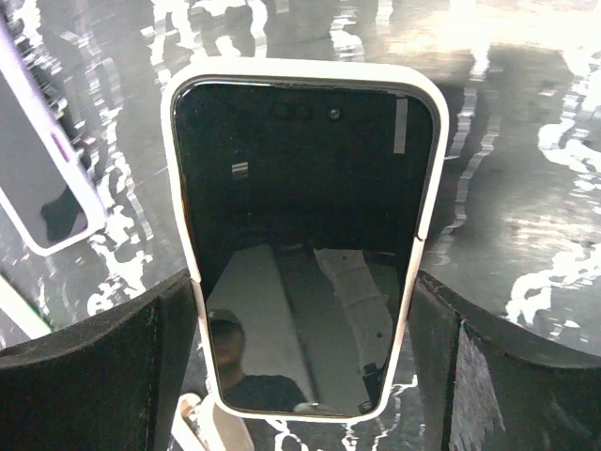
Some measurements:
What's the straight distance from the spot at [100, 176] over to the phone at [300, 189]? (in centimeters) Round it. 20
How far off is the phone at [300, 189] from whoever took this picture? (in centimeters) Round it. 11
Taking 13cm as the threshold, is the spot at [100, 176] beyond it from the camera? Return a boolean. true
